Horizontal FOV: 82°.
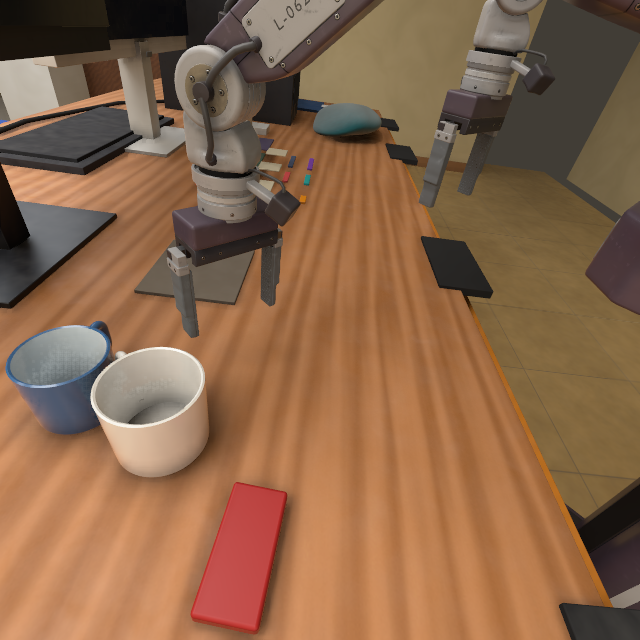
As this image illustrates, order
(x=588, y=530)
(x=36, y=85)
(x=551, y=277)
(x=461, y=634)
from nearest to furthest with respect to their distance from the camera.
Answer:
(x=461, y=634) → (x=588, y=530) → (x=551, y=277) → (x=36, y=85)

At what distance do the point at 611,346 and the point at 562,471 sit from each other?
1011 mm

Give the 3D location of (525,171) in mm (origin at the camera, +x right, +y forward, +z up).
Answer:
(2617, 4665, 1891)

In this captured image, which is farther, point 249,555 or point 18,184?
point 18,184

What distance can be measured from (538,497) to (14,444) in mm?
620

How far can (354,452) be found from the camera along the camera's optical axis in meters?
0.463

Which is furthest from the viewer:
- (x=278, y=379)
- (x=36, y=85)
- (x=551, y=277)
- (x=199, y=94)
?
(x=36, y=85)

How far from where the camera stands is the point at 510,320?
2028 millimetres

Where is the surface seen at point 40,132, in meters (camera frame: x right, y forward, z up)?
(-0.902, 1.182, 0.605)

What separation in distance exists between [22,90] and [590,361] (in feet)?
15.760

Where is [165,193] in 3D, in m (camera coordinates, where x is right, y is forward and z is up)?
(-0.427, 1.011, 0.349)

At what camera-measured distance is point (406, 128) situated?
4071 millimetres

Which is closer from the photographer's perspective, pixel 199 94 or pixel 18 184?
pixel 199 94

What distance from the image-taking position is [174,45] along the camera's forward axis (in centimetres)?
145.0

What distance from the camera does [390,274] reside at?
32.16 inches

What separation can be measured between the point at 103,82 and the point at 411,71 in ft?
10.351

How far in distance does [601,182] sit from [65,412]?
5.210m

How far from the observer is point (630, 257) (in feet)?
1.198

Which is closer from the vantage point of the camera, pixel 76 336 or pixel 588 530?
pixel 76 336

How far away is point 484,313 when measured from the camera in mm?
2050

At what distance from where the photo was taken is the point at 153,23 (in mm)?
1214

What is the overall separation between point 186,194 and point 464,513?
99.1 cm

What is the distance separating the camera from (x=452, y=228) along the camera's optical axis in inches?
115.73
